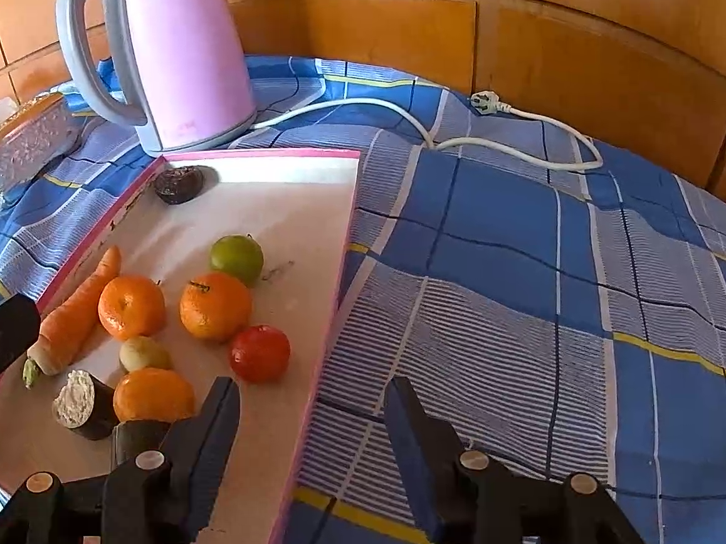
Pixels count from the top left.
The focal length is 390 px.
Does the width of the red tomato at (261, 350) fall short of 12 millimeters? Nope.
To be horizontally centred in the wrist-camera photo, does the orange at (132, 304) need to move right or left? right
Which way, left or right, should the orange at (132, 304) be dragged across the image to reach the pink-rimmed tray at (289, 197)? right
